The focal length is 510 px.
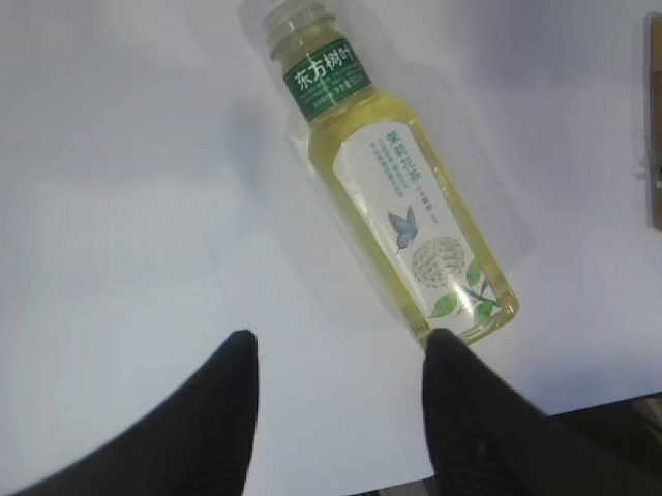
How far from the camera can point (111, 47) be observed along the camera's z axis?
0.983 feet

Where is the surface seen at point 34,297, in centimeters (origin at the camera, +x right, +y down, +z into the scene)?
(-18.3, 4.1, 31.7)

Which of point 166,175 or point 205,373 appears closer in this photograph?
point 205,373

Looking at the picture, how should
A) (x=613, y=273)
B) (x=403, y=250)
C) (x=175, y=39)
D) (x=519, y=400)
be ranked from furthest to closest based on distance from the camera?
(x=613, y=273)
(x=175, y=39)
(x=403, y=250)
(x=519, y=400)

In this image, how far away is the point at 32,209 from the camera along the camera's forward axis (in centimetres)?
31.0

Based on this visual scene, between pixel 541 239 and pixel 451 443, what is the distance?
0.26 meters

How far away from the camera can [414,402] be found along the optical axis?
1.100 feet

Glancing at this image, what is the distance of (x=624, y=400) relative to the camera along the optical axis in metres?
0.34

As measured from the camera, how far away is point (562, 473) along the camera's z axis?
0.216 feet

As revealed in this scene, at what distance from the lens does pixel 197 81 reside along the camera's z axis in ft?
1.00

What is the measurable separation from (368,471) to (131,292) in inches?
7.61

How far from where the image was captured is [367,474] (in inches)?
13.39

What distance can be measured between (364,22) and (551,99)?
0.12 metres

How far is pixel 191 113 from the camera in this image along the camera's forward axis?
306 mm

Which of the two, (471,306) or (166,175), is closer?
(471,306)

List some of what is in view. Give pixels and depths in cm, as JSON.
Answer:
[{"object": "bottle", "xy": [398, 197], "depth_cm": 25.6}]

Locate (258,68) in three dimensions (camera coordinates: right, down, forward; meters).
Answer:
(-0.044, -0.097, 0.305)

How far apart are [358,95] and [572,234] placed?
16.9 centimetres
